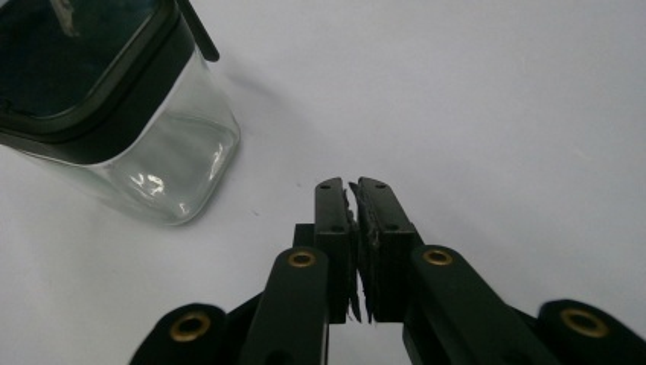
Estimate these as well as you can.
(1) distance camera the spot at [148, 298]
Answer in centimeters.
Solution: That's 15.9 cm.
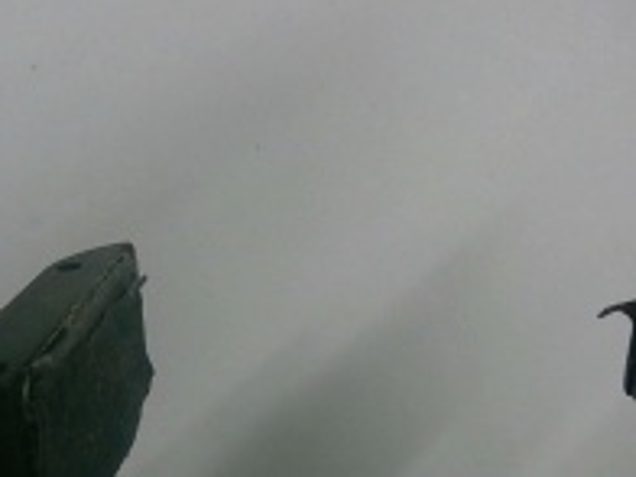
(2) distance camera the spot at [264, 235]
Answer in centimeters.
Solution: That's 14.6 cm.
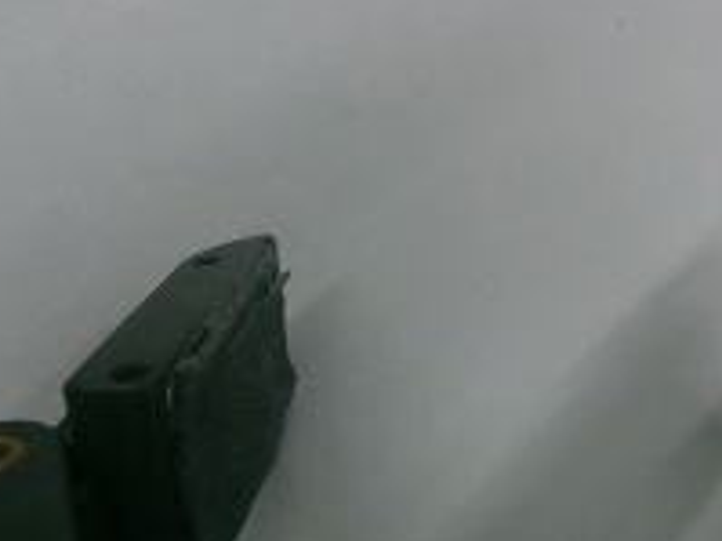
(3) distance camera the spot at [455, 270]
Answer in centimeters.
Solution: That's 11.1 cm.
